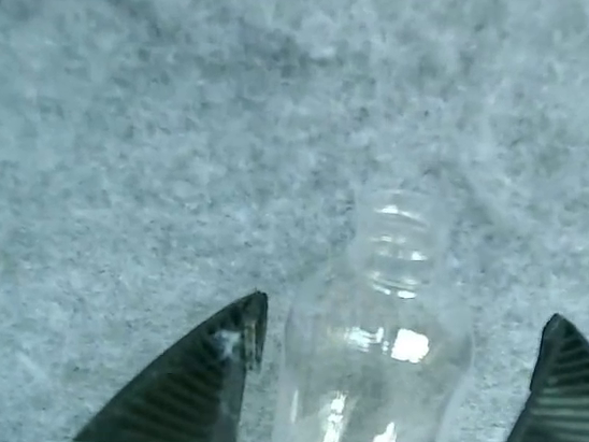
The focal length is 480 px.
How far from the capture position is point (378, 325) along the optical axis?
0.12 metres

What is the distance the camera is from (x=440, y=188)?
11.1cm

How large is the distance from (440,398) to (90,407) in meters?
0.10

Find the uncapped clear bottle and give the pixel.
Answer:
(376,357)

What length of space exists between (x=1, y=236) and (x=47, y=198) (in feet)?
0.06

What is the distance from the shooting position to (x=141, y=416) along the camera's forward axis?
8.5cm

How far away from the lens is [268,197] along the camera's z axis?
11.6 cm

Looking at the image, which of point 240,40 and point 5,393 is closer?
point 240,40

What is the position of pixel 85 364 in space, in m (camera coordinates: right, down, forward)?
(-0.061, 0.042, 0.145)

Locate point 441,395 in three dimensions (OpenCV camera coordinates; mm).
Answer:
(40, 48, 131)

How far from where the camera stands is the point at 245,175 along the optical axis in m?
0.11

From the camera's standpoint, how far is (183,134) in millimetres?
111

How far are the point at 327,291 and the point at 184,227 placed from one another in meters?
0.04

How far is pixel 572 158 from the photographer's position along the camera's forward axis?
10.4 centimetres

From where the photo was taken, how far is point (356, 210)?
0.378 feet

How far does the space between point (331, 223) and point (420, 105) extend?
0.113ft

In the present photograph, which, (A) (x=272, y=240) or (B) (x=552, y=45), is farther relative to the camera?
(A) (x=272, y=240)

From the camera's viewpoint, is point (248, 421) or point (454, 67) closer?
point (454, 67)
